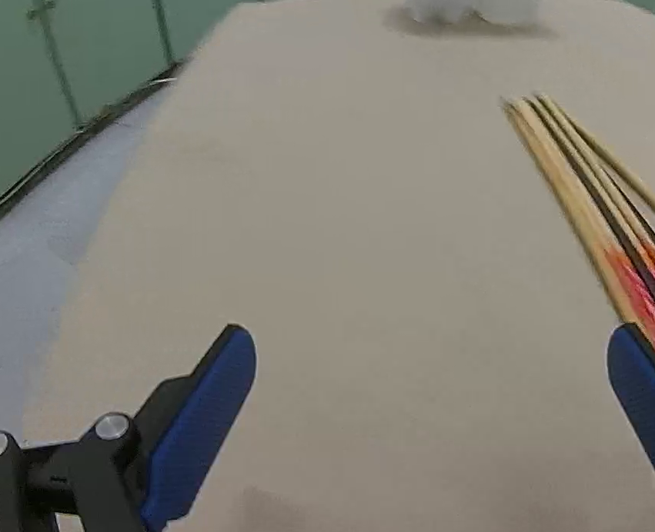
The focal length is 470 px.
How far into the scene is pixel [401, 403], counting from the camera in cm?
17.7 centimetres
what is distance of pixel [451, 173] to the camera
[cm]
26.5 centimetres
Find the depth of pixel [299, 24]. [cm]
46.2 centimetres
Work out how far pixel [577, 300] is from the camera's viewpoint. [cm]
19.4 centimetres
Please report the distance between the lens and pixel [275, 301]. [cm]
22.0 centimetres
